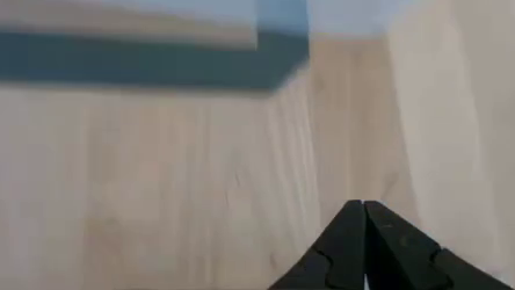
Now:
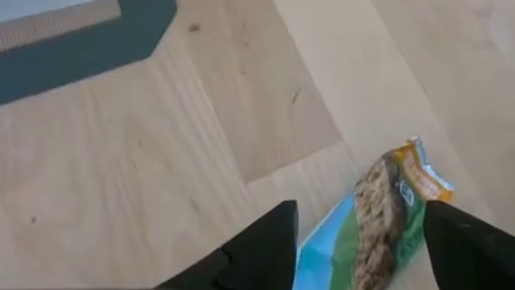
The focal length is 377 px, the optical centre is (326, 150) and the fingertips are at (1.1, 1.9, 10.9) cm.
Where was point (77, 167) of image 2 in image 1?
[169, 181]
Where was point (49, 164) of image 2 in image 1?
[143, 167]
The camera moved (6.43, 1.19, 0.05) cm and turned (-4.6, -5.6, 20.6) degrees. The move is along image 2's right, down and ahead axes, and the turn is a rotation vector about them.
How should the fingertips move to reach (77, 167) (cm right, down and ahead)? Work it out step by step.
In image 1: (169, 181)
Lens distortion: small
With the camera's turn undone = (169, 181) rotated by (4.6, 5.6, -20.6) degrees = (226, 195)
Shift in x = 226 − 77 = 149 px
Pixels from centre = 226 − 326 = -100 px
Depth = (focal length × move right − pixels from centre × move ahead) / shift = (377 × 6.43 − (-100) × 0.05) / 149 = (2424.11 − (-5)) / 149 = 2429.11 / 149 = 16.3 cm
Right of the camera ≈ -11.0 cm
Down from the camera ≈ 0.7 cm
From the fingertips = (right, down, depth) − fingertips = (-11.0, 0.7, 16.3) − (1.1, 1.9, 10.9) = (-12.1, -1.2, 5.4) cm
Between the fingers? no
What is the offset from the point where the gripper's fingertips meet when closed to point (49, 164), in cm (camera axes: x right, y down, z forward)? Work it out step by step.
In image 1: (143, 167)
Lens distortion: small
With the camera's turn undone = (143, 167) rotated by (4.6, 5.6, -20.6) degrees = (198, 191)
Shift in x = 198 − 49 = 149 px
Pixels from centre = 198 − 326 = -128 px
Depth = (focal length × move right − pixels from centre × move ahead) / shift = (377 × 6.43 − (-128) × 0.05) / 149 = (2424.11 − (-6.4)) / 149 = 2430.51 / 149 = 16.3 cm
Right of the camera ≈ -12.2 cm
Down from the camera ≈ 0.6 cm
From the fingertips = (right, down, depth) − fingertips = (-12.2, 0.6, 16.3) − (1.1, 1.9, 10.9) = (-13.3, -1.3, 5.4) cm
Between the fingers? no
